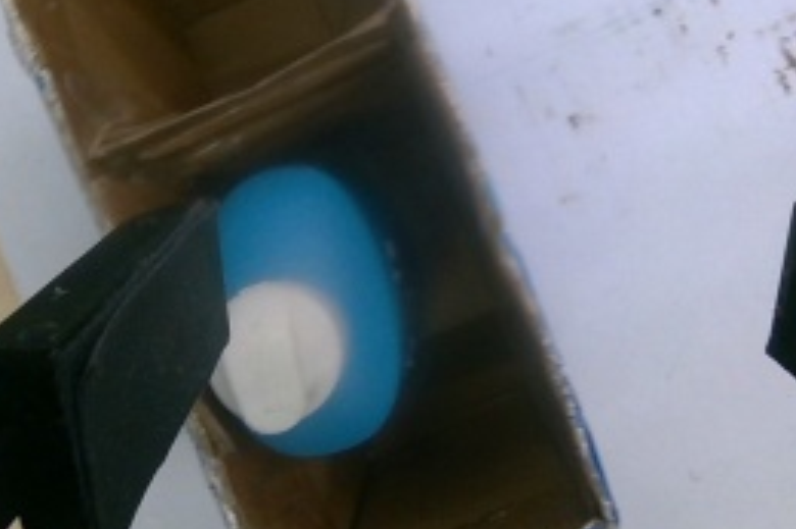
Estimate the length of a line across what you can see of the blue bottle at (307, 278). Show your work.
True size ≈ 7.8 cm
Edges: (307, 166), (307, 454)
Size in the image = 454 − 166 = 288 px
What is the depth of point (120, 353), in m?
0.069
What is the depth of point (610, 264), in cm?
35.1
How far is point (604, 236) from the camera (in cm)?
35.2
